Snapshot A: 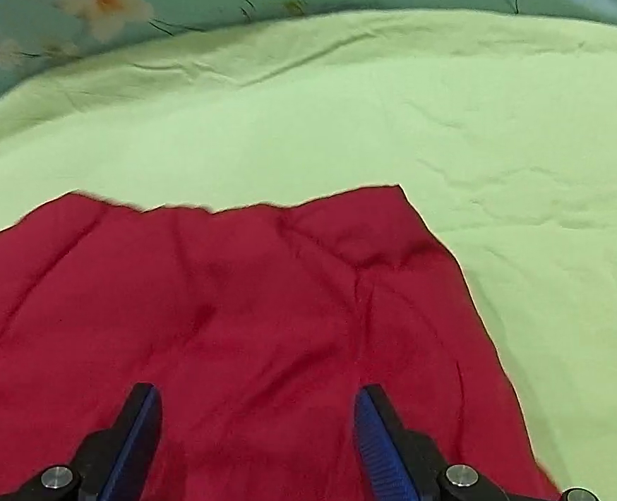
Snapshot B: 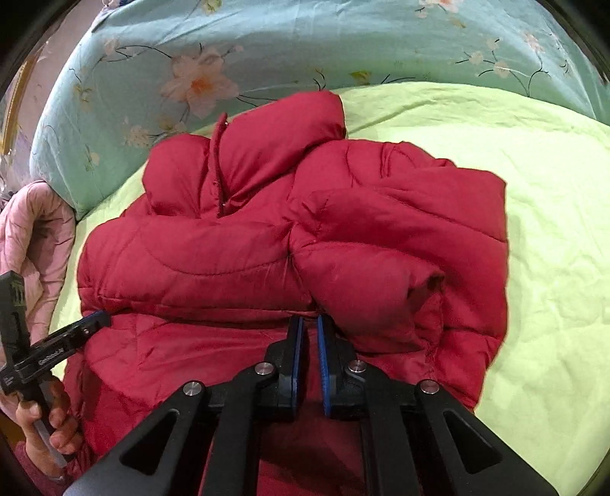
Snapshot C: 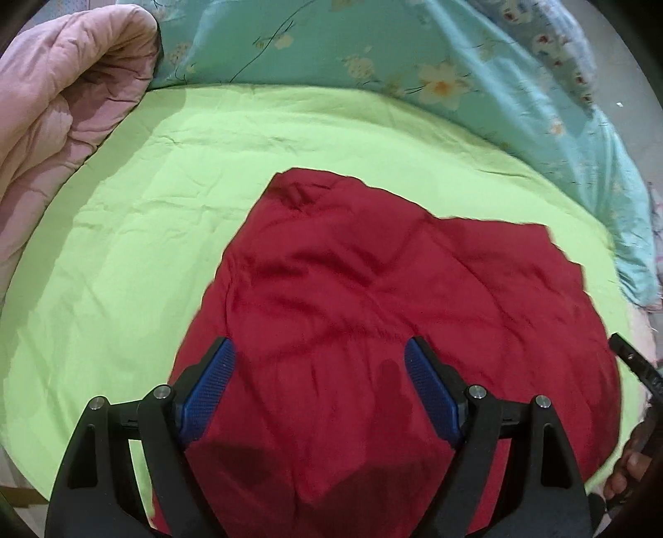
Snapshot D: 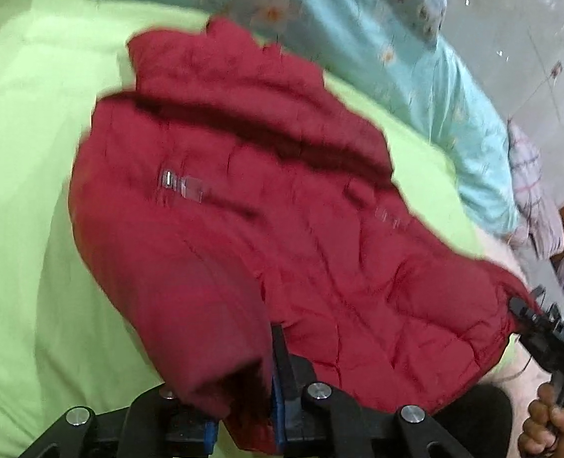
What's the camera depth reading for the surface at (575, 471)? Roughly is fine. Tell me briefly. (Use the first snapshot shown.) About 6 in.
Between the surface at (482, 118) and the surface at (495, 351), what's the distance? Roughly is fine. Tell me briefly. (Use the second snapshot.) Just about 9 in.
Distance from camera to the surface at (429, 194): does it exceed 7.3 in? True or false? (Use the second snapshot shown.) false
